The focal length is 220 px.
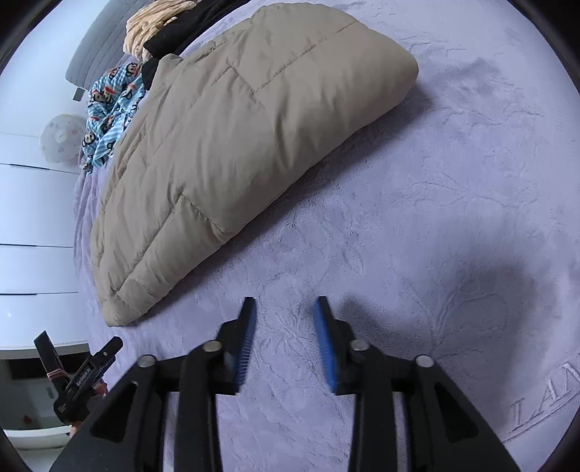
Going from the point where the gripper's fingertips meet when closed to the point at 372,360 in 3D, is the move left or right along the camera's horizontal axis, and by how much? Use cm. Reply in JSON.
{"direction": "right", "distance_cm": 3.1}

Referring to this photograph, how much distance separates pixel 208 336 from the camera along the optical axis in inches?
8.60

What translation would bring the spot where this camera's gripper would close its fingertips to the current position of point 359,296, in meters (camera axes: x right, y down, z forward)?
(0.049, -0.005, 0.008)

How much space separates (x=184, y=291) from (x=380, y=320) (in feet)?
0.696

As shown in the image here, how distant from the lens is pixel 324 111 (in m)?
0.102

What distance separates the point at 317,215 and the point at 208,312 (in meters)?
0.151

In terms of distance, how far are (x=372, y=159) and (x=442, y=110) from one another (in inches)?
2.62

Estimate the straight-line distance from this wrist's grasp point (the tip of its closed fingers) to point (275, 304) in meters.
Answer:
0.047

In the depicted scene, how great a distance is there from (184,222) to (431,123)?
188 mm

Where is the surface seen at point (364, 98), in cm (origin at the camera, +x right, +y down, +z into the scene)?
(4.4, -8.0, 9.4)

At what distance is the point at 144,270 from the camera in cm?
19.1

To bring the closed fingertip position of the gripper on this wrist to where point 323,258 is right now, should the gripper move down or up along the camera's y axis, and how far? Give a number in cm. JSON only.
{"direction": "up", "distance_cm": 2.9}

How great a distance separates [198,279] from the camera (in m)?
0.228

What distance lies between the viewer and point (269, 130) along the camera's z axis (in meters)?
0.112

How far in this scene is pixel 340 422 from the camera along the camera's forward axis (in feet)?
0.432

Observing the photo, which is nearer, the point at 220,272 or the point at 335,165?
the point at 335,165

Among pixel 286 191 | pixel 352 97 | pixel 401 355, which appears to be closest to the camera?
pixel 352 97

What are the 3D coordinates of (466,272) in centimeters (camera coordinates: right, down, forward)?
(10.9, 1.5, 9.9)

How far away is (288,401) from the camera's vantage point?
15.9 centimetres

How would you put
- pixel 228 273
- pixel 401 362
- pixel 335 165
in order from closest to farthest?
pixel 401 362
pixel 335 165
pixel 228 273

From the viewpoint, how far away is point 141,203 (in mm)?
173

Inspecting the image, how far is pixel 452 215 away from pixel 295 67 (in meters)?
0.129

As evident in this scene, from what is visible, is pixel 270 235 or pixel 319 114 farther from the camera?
pixel 270 235

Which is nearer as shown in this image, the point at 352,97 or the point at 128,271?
the point at 352,97

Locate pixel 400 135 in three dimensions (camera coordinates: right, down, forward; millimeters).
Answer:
(79, -75, 122)

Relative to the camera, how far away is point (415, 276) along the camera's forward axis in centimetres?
11.7

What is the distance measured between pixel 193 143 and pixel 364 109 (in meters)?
0.114
